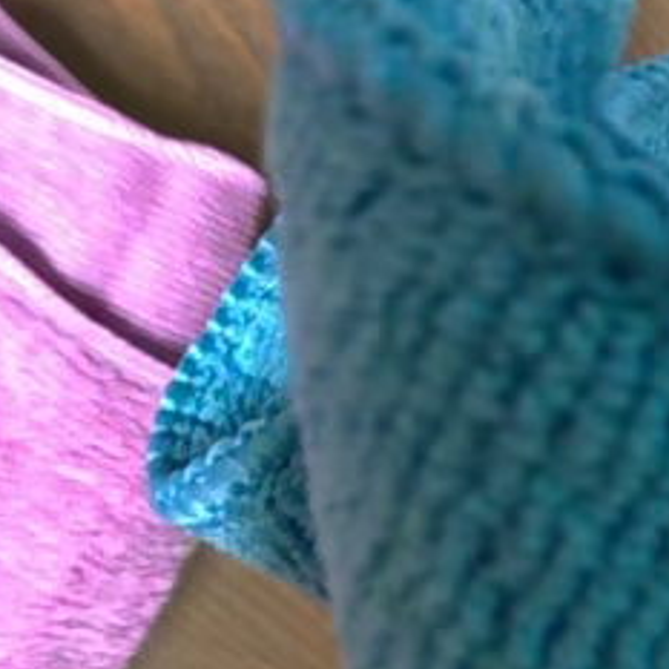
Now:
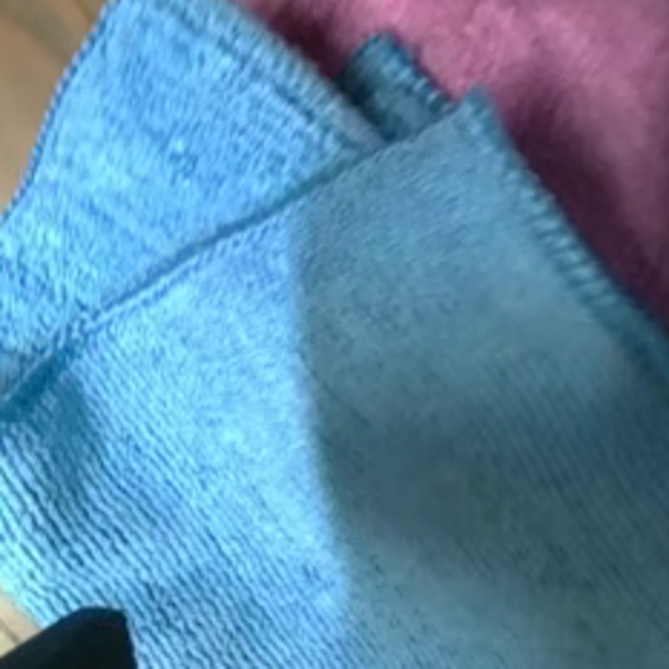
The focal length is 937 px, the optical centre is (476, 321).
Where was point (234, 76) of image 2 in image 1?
out of view
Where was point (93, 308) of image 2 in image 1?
out of view
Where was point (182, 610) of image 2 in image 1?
out of view
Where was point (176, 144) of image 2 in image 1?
out of view
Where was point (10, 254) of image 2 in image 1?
out of view
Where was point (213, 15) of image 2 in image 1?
out of view
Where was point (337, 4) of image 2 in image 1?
out of view
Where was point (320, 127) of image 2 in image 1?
out of view
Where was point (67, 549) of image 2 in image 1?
out of view
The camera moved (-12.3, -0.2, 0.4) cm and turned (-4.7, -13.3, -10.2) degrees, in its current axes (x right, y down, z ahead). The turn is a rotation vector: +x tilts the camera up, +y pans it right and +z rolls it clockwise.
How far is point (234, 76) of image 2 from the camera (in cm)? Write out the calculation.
In image 1: out of view, so can't triangulate
Depth by eye ≈ 14.3 cm
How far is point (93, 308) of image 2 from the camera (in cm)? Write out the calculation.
In image 1: out of view, so can't triangulate
Depth by eye ≈ 16.8 cm
